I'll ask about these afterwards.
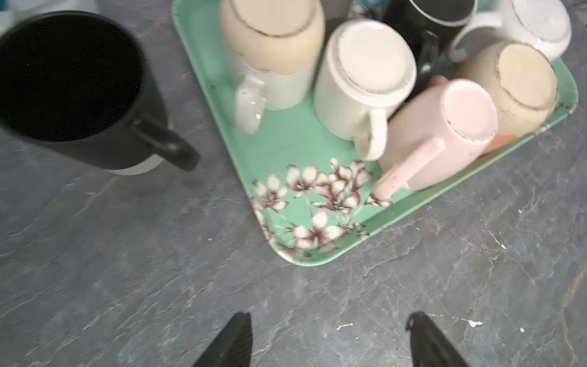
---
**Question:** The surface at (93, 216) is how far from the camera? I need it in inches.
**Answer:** 10.9

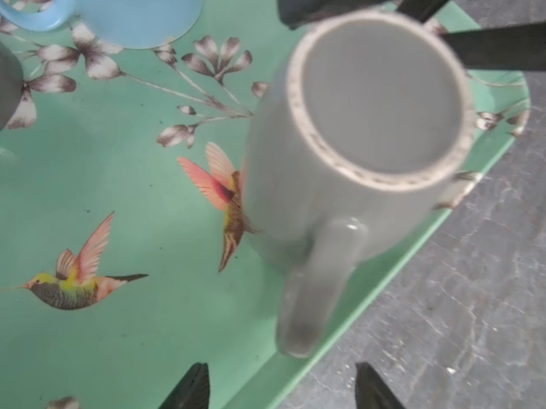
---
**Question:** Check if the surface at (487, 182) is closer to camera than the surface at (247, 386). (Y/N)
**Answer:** N.

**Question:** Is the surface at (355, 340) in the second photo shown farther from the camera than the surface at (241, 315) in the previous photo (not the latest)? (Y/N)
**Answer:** Y.

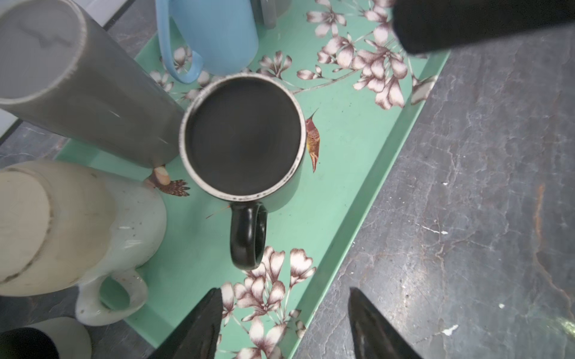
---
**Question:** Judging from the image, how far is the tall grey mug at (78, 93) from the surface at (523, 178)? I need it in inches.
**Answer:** 15.6

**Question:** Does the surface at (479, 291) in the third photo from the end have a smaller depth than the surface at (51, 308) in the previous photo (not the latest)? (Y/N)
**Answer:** N.

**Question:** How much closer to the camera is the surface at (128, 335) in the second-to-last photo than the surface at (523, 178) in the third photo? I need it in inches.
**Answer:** 2.5

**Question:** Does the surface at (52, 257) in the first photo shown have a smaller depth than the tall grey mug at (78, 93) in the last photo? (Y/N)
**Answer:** N.

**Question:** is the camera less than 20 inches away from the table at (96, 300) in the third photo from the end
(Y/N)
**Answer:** Y.

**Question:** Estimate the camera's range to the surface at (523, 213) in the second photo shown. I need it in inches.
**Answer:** 7.5

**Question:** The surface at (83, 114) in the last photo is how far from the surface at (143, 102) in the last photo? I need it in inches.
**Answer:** 1.7

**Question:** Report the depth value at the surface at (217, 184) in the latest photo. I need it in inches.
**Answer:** 4.8

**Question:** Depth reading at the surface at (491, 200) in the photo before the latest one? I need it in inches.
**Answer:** 7.5

